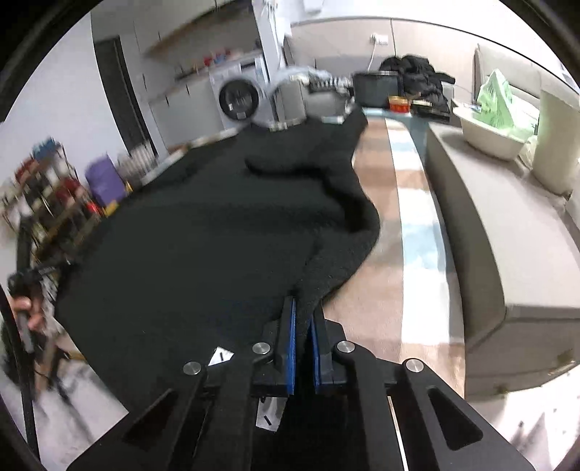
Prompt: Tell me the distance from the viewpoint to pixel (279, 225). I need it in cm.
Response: ~23.0 cm

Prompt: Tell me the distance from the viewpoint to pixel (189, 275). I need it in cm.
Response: ~20.4 cm

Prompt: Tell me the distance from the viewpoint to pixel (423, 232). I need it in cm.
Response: ~20.5 cm

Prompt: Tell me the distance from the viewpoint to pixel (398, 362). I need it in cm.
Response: ~12.8 cm

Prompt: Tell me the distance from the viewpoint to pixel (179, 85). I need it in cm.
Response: ~199.9 cm

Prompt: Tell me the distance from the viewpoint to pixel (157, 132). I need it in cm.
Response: ~256.3 cm

